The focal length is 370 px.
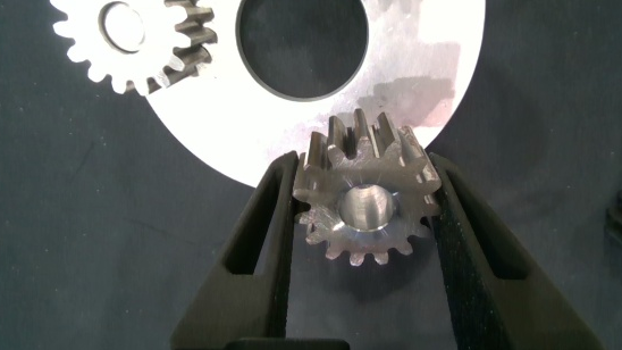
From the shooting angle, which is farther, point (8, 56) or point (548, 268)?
point (548, 268)

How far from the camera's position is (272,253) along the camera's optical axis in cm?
8.2

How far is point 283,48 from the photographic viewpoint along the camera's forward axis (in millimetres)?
149

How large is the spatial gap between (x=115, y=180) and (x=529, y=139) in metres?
0.193

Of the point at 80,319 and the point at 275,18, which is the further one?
the point at 80,319

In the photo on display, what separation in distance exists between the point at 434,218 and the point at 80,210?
17.0 centimetres

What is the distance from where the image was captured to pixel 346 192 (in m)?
0.105

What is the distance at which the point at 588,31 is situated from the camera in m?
0.141

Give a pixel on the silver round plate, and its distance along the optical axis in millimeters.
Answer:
(422,75), 147 millimeters

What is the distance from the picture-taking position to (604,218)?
17.6 cm

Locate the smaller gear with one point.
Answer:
(367, 200)

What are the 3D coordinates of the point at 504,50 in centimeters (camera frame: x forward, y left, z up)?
(14.5, -7.9, 5.1)

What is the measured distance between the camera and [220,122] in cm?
15.9

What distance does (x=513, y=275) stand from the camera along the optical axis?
0.259ft

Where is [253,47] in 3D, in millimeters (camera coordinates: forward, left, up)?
(150, 23, 51)

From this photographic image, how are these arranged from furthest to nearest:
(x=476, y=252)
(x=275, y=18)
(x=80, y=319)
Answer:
1. (x=80, y=319)
2. (x=275, y=18)
3. (x=476, y=252)

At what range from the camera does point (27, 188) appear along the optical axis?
0.183 meters

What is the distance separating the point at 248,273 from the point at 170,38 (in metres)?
0.080

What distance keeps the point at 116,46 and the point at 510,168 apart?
16.7 centimetres
